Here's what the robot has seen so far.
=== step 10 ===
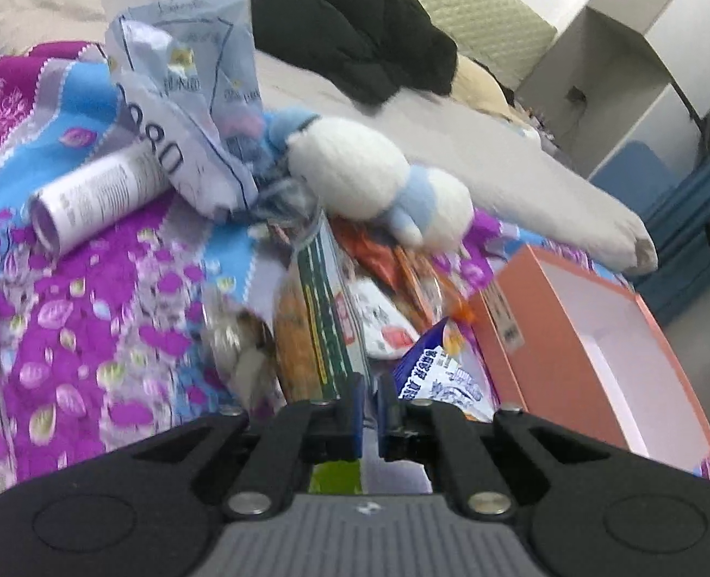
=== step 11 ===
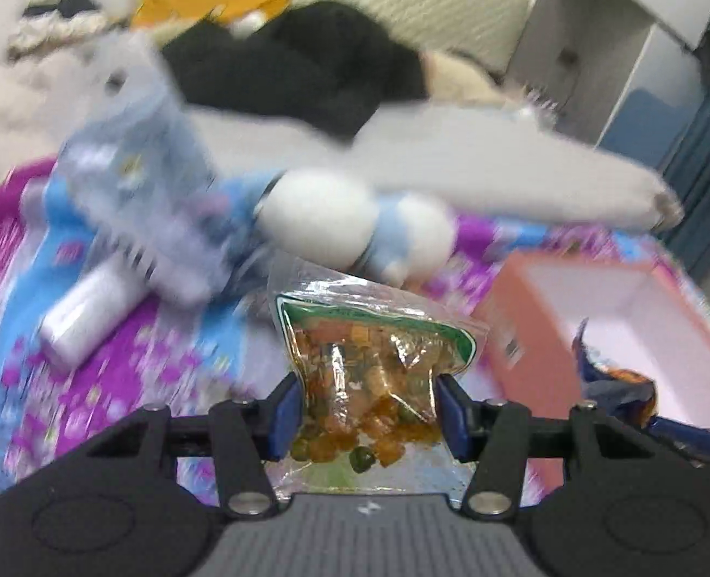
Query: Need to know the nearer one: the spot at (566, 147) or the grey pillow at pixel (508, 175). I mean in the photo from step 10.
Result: The grey pillow at pixel (508, 175).
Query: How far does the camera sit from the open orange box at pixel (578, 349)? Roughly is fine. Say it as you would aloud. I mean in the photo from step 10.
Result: Thirteen inches.
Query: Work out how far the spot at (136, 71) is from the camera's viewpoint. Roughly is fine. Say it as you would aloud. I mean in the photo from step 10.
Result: Eleven inches.
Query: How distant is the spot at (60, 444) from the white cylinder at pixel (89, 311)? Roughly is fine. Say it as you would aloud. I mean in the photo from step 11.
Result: Five inches.
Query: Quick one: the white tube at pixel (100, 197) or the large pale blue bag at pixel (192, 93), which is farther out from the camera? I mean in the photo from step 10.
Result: The large pale blue bag.
